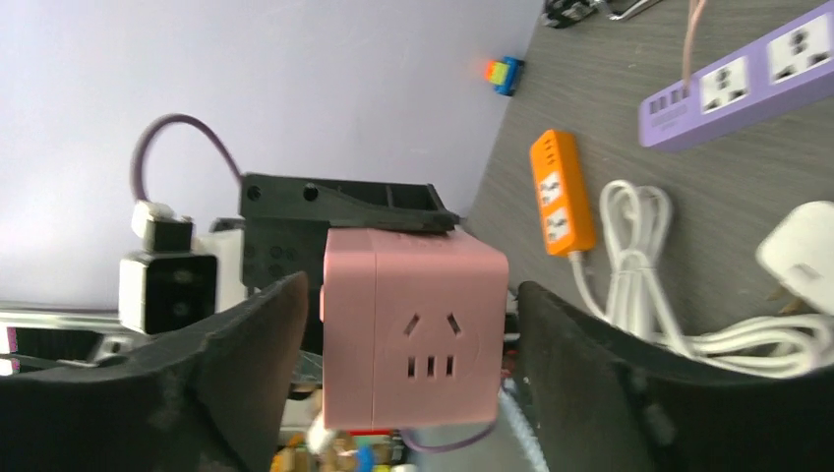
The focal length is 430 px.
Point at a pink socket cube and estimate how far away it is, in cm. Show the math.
Position in the image: (415, 287)
Opposite edges: (324, 328), (503, 333)
Size in the image = √((503 − 324)² + (333 − 328)²) = 179 px
True size ≈ 5.7 cm
Depth = focal length × true size ÷ size in the image = 430 × 5.7 ÷ 179 = 13.7 cm
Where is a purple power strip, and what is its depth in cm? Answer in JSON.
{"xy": [771, 78], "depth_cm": 29.4}
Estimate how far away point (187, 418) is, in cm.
7.1
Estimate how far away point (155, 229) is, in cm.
22.2
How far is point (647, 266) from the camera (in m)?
0.36
